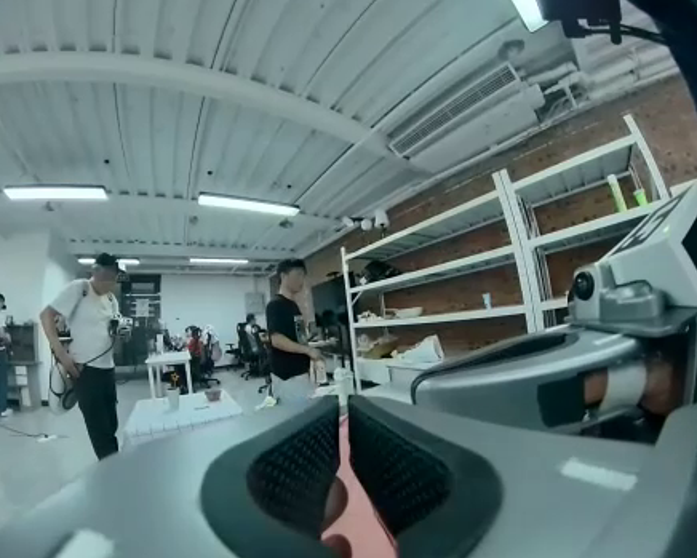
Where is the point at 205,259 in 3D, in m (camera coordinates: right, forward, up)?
(-2.858, 4.384, 0.381)

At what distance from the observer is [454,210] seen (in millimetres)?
1877

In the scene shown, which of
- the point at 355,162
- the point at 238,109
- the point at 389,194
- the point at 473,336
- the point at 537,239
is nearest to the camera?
the point at 537,239

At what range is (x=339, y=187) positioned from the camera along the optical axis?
3.241 meters

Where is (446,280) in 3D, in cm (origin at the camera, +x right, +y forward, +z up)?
(109.2, 258.2, -1.9)

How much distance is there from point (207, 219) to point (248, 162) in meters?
1.651

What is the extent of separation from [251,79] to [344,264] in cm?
220.4

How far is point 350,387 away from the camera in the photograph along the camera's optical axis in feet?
9.677

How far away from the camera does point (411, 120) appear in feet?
6.569

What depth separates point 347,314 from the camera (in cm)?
333.3

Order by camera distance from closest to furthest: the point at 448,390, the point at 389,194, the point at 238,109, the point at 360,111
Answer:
the point at 448,390 < the point at 238,109 < the point at 360,111 < the point at 389,194

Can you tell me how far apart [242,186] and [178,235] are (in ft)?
6.987

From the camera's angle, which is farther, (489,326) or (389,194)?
(389,194)

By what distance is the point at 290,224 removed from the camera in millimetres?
3381

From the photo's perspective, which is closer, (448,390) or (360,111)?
(448,390)

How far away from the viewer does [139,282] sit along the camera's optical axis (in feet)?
14.210

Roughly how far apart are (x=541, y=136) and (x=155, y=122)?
3.478 meters

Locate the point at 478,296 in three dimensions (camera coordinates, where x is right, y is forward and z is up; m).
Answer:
(1.330, 2.302, -0.182)

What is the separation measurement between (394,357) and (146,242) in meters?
4.882

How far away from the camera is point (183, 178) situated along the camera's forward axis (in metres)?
2.393

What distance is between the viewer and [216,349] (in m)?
4.330

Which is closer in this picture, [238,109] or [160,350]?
[238,109]

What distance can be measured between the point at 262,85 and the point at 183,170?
148.4cm
